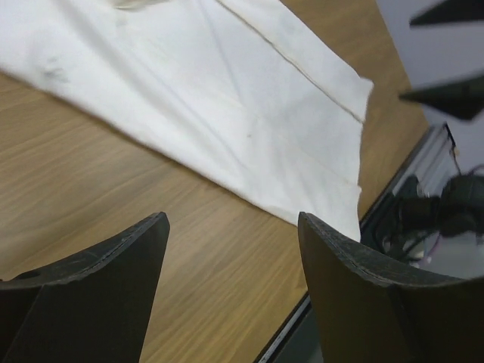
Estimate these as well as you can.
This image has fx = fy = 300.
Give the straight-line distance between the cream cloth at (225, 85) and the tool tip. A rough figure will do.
24 centimeters.
